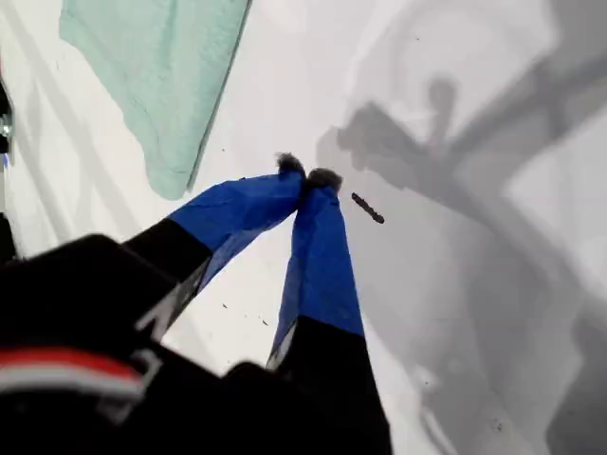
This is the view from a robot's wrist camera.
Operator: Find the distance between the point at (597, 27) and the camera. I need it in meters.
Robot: approx. 0.096 m
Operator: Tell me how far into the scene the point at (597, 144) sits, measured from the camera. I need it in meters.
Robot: approx. 0.101 m
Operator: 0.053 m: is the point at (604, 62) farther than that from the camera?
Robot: yes
